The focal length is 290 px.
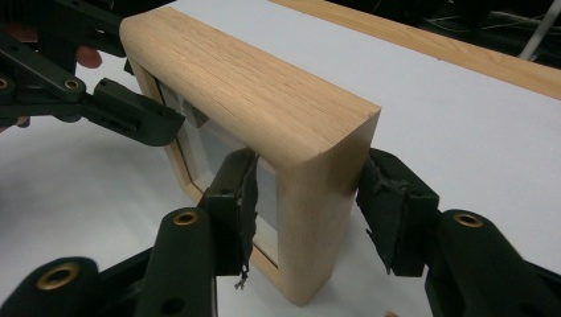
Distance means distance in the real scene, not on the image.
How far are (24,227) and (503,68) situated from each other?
48.4 centimetres

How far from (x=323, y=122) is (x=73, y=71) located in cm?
16.7

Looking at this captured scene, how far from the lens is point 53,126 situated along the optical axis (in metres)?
0.275

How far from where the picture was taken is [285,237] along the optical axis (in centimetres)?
9.3

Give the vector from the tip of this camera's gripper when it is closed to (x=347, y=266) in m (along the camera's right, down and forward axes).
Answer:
(0.031, 0.058, 0.059)

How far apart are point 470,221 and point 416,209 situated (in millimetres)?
12

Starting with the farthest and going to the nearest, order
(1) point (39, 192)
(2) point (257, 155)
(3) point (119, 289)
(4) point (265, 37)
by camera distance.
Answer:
(4) point (265, 37), (1) point (39, 192), (2) point (257, 155), (3) point (119, 289)

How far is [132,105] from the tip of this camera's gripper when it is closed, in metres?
0.085

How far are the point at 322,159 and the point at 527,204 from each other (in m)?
0.200

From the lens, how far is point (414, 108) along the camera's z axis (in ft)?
0.860

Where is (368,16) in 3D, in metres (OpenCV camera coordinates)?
(0.136, -0.218, 0.439)

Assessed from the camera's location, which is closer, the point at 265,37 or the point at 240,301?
the point at 240,301

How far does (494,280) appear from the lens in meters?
0.050

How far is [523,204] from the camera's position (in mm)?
192

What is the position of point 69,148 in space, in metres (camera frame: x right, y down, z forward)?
(-0.187, -0.009, 0.253)

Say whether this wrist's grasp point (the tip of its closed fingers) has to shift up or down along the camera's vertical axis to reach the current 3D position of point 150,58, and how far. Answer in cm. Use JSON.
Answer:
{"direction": "up", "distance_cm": 4.3}

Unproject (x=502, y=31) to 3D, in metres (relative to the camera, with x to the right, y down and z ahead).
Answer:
(1.221, -0.701, 1.569)

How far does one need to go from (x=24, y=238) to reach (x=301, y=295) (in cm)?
19.5

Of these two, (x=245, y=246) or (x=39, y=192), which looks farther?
(x=39, y=192)

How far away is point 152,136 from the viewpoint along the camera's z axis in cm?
14.5

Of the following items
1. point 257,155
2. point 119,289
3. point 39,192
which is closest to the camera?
point 119,289

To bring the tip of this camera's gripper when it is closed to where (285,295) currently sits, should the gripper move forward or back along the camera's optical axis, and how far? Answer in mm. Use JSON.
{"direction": "forward", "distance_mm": 40}

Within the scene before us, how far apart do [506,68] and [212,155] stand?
365mm

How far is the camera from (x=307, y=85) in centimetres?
9.0

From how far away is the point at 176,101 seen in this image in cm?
14.0

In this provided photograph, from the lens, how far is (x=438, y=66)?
0.998 feet

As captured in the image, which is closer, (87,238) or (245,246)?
(245,246)
